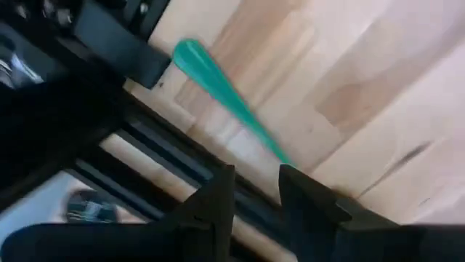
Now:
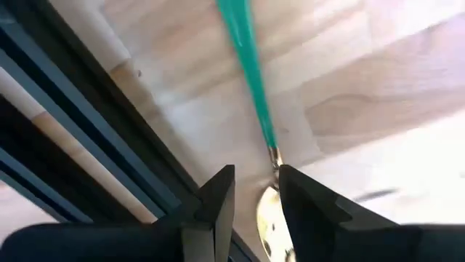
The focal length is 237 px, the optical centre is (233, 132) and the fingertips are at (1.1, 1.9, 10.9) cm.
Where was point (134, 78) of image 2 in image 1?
[201, 131]
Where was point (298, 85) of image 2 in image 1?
[305, 94]
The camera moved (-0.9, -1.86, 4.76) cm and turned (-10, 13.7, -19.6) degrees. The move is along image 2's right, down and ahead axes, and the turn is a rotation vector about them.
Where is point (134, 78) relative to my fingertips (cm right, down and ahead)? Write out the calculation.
Same point in image 1: (201, 131)
Lens distortion: small
Without the rotation = (201, 131) rotated by (10, -13.7, 19.6) degrees = (150, 66)
Parallax in x = 150 − 134 = 16 px
Pixels from centre = 150 − 233 = -83 px
Depth = (focal length × move right − pixels from centre × move ahead) / parallax = (237 × (-0.9) − (-83) × 4.76) / 16 = (-213.3 − (-395.08)) / 16 = 181.78 / 16 = 11.4 cm
Right of the camera = (x − centre x) × depth / focal length = (134 − 233) × 11.4 / 237 = -4.8 cm
Down from the camera = (y − centre y) × depth / focal length = (78 − 132) × 11.4 / 237 = -2.6 cm
Offset = (right, down, depth) − fingertips = (-4.8, -2.6, 11.4) − (1.1, 1.9, 10.9) = (-5.9, -4.5, 0.5) cm
Between the fingers? no
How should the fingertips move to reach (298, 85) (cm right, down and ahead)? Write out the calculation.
Same point in image 1: (305, 94)
Lens distortion: small
Without the rotation = (305, 94) rotated by (10, -13.7, 19.6) degrees = (264, 71)
Parallax in x = 264 − 298 = -34 px
Pixels from centre = 264 − 233 = 31 px
Depth = (focal length × move right − pixels from centre × move ahead) / parallax = (237 × (-0.9) − 31 × 4.76) / (-34) = (-213.3 − 147.56) / (-34) = -360.86 / (-34) = 10.6 cm
Right of the camera = (x − centre x) × depth / focal length = (298 − 233) × 10.6 / 237 = 2.9 cm
Down from the camera = (y − centre y) × depth / focal length = (85 − 132) × 10.6 / 237 = -2.1 cm
Offset = (right, down, depth) − fingertips = (2.9, -2.1, 10.6) − (1.1, 1.9, 10.9) = (1.8, -4.0, -0.3) cm
Between the fingers? no
